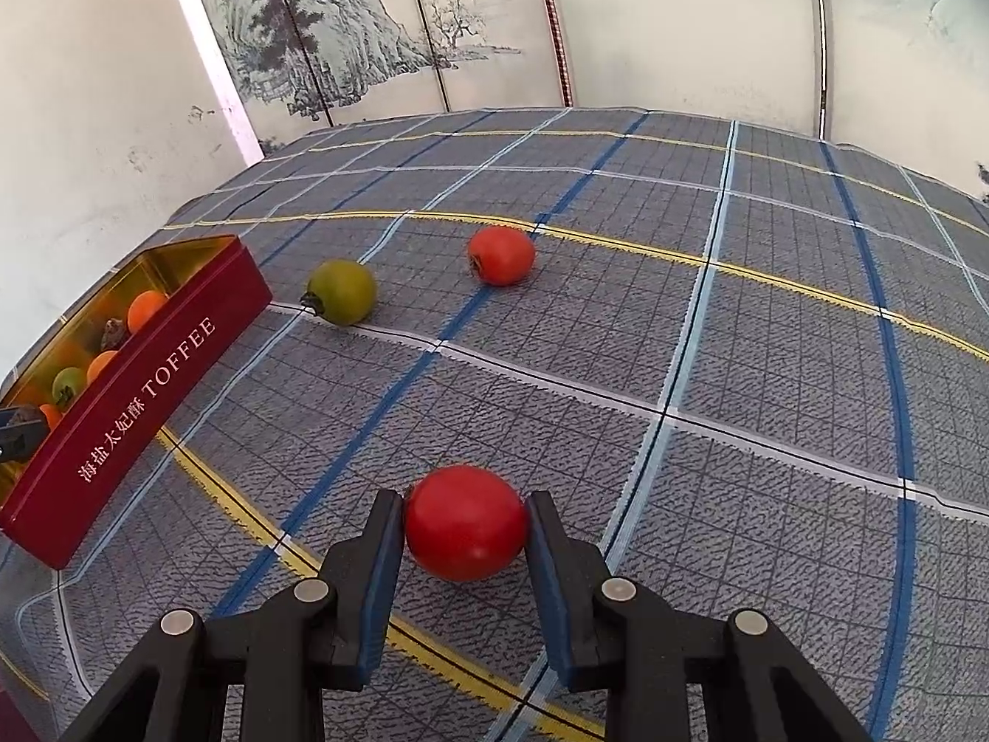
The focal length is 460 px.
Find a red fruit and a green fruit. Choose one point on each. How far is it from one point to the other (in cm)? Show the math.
Red fruit: at (463, 520), depth: about 10.6 cm
Green fruit: at (339, 290), depth: about 22.2 cm
Gap in the image plane: about 10.3 cm
Depth gap = 22.2 - 10.6 = 11.6 cm
Straight-line distance = sqrt(gap in the image plane^2 + depth gap^2) = sqrt(10.3^2 + 11.6^2) = 15.5 cm
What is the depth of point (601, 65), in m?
0.664
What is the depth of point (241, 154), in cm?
164.1
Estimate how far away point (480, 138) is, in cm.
44.3
